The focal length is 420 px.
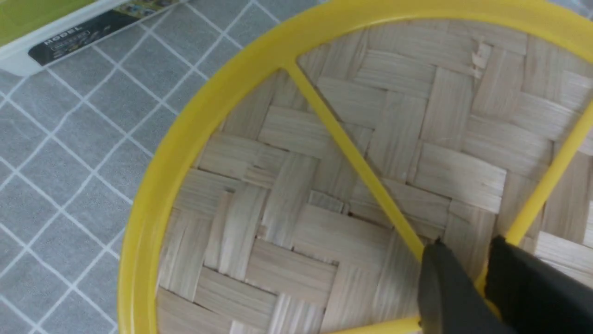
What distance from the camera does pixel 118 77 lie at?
36.4 cm

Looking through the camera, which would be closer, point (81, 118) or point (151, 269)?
point (151, 269)

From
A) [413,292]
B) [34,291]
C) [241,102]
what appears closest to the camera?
[413,292]

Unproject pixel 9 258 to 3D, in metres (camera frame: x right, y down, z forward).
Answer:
(-0.250, 0.071, 0.356)

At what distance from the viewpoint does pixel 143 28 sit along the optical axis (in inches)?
14.59

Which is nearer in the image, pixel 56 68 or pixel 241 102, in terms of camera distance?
pixel 241 102

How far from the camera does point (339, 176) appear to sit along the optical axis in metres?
0.135

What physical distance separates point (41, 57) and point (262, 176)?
30.2 cm

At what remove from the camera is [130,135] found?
361mm

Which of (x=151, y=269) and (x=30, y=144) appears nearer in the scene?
(x=151, y=269)

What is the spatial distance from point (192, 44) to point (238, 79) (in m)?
0.244

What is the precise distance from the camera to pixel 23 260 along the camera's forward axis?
35.4cm

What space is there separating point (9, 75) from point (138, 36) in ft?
0.397

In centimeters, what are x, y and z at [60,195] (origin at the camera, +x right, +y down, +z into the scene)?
(-21.2, 1.8, 36.6)

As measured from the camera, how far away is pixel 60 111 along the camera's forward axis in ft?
1.220

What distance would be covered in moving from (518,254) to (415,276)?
0.109ft

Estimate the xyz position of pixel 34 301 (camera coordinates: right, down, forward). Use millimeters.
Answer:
(-221, 103, 344)

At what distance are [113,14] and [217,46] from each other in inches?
3.29

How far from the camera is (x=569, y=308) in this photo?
0.268 ft

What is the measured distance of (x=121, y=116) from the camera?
14.32 inches

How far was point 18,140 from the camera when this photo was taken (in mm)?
373

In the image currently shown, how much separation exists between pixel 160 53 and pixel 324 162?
0.286m

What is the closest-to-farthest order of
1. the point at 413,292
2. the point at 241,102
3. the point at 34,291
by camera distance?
the point at 413,292 < the point at 241,102 < the point at 34,291
